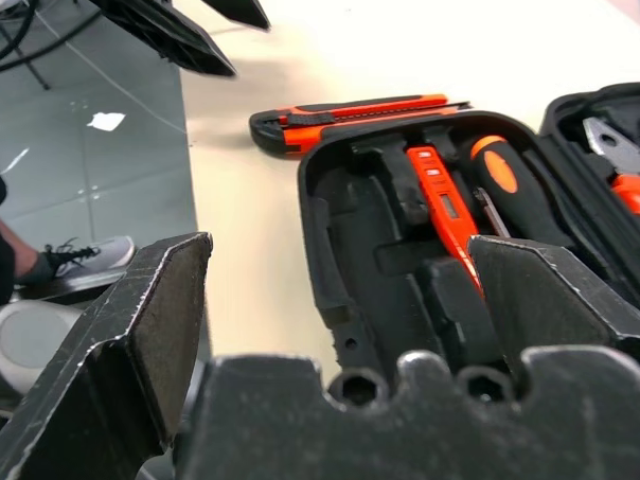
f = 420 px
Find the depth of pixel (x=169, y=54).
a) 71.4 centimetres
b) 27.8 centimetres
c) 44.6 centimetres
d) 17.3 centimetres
b
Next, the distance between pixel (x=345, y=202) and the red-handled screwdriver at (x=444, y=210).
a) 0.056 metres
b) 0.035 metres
a
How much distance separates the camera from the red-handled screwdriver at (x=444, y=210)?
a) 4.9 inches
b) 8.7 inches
b
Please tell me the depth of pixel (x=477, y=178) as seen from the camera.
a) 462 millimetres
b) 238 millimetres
b
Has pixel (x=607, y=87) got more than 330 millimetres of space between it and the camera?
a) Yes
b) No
b
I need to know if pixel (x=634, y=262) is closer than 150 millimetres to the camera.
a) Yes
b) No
b
